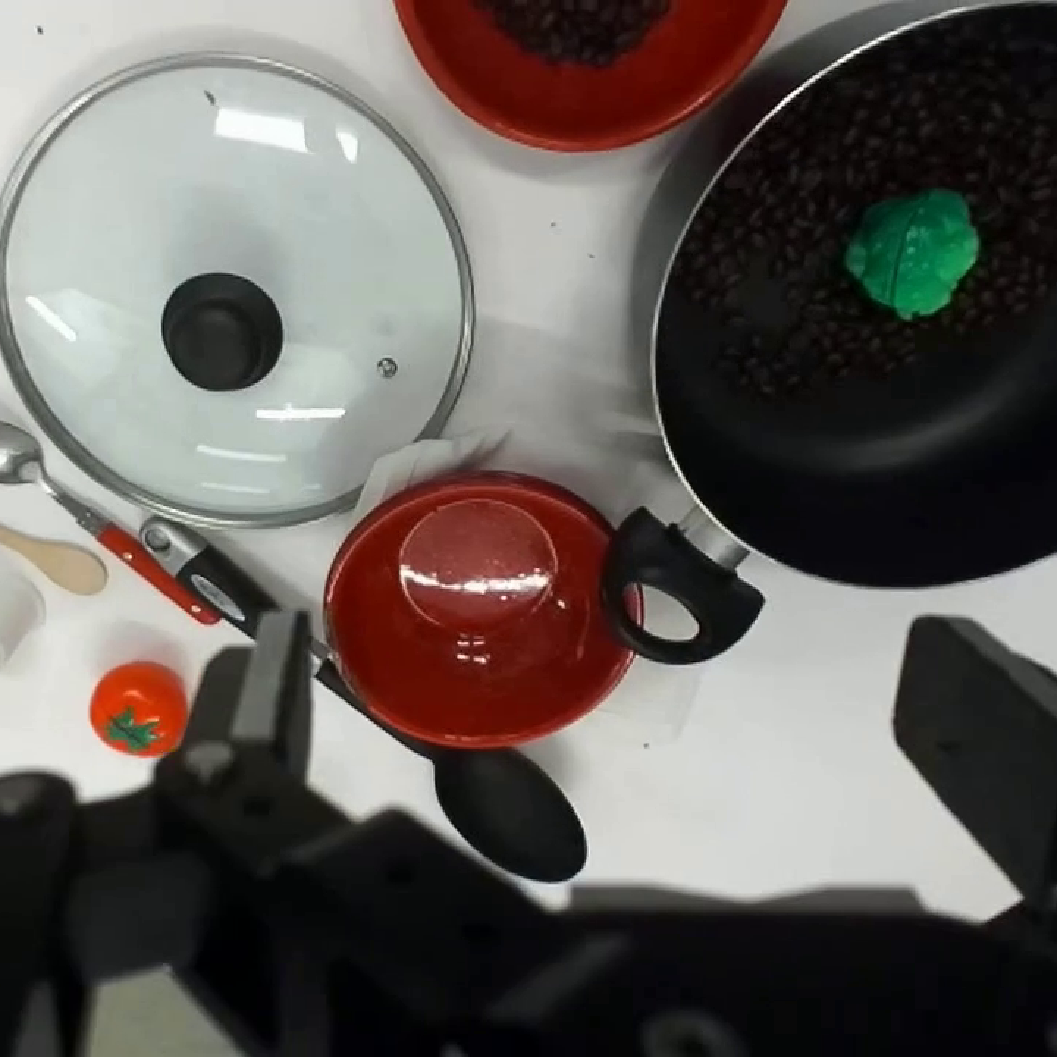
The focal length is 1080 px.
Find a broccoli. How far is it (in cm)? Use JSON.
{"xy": [912, 254], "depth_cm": 47.4}
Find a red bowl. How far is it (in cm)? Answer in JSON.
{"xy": [517, 690], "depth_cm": 60.8}
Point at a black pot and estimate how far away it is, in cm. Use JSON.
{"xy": [1001, 470], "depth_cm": 54.2}
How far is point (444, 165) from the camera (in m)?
0.515
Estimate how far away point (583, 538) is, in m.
0.545
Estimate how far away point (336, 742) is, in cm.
69.0
